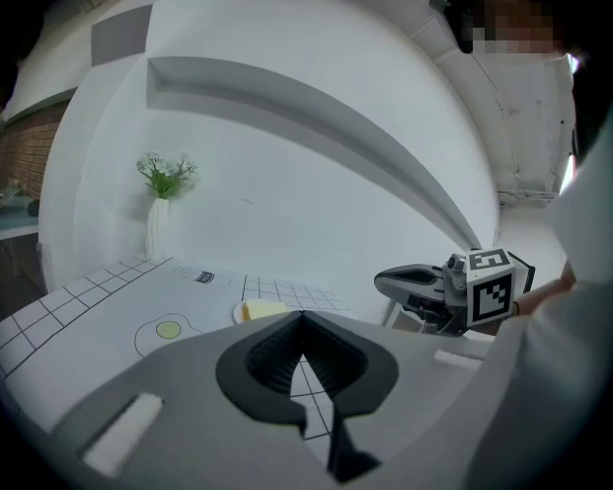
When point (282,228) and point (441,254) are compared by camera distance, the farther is point (441,254).
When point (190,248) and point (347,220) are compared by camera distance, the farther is point (347,220).
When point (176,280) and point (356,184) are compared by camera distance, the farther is point (356,184).
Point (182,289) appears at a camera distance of 32.0 centimeters.
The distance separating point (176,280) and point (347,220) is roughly 69.6 centimeters.
